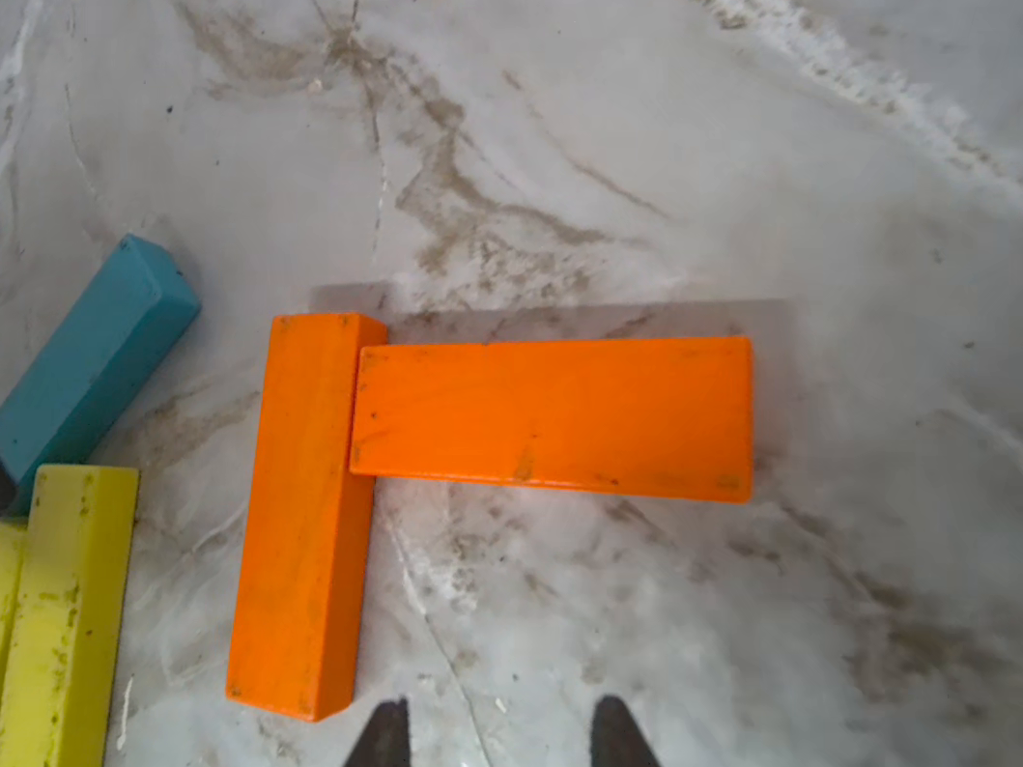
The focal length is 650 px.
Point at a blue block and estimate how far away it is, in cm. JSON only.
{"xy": [137, 307], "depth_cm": 19.4}
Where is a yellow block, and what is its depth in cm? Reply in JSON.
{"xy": [72, 581], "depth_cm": 18.7}
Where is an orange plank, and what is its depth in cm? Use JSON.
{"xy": [311, 500], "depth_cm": 15.6}
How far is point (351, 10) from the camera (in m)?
0.199
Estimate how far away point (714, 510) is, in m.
0.132
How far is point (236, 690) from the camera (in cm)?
15.6
